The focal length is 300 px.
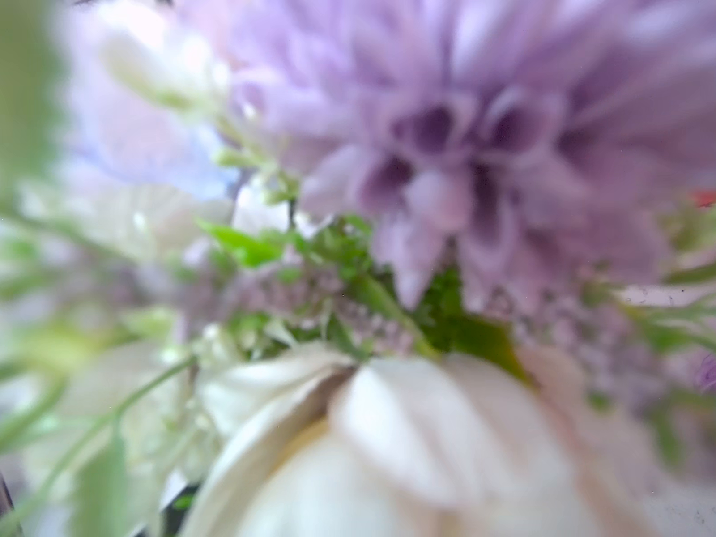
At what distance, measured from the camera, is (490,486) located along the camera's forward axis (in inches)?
2.54

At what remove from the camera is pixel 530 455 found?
0.069 m

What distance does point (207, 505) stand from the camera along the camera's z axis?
64mm

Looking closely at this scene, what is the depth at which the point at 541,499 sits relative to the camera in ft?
0.204

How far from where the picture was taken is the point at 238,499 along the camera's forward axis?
0.073 metres

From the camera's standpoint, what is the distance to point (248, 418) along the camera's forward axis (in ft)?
0.343

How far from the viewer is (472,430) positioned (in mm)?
73

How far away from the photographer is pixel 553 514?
0.059m

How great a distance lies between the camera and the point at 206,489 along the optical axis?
2.66 inches
